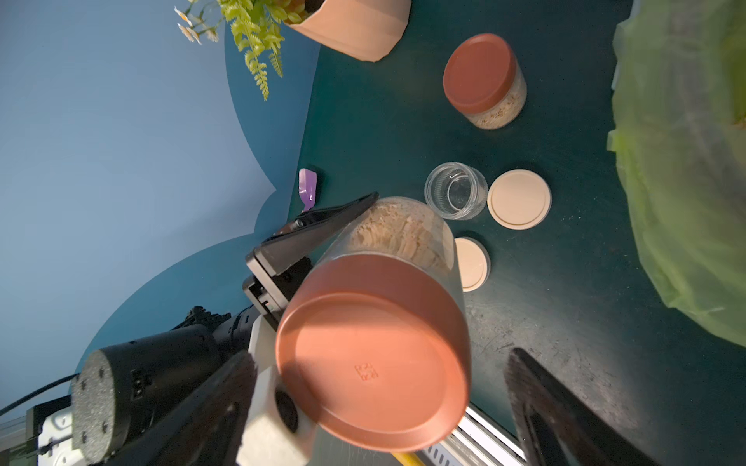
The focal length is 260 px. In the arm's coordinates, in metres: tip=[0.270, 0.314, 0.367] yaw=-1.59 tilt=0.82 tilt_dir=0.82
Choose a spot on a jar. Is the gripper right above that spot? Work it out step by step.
Jar: at (483, 76)
Going straight down, the gripper lands at: (376, 366)
Gap right in the picture ≈ -0.028 m (as if seen from straight overhead; perspective puts the point's pixel right of the landing spot)
Gap up in the picture ≈ 0.216 m
Picture right, in the arm's axes = (cos(yaw), sin(yaw)) = (cos(-1.59), sin(-1.59)) = (-0.019, -1.000)
Picture up, in the arm's axes = (-sin(yaw), cos(yaw)) = (1.000, -0.019)
Move = gap right * picture right + gap up * picture up = -0.028 * (-0.019, -1.000) + 0.216 * (1.000, -0.019) = (0.217, 0.024) m
New position = tip + move = (0.270, 0.314) + (0.217, 0.024) = (0.487, 0.338) m
Length of the move = sqrt(0.217^2 + 0.024^2) = 0.218 m
Lined up (within 0.02 m)? 0.218 >= 0.02, so no
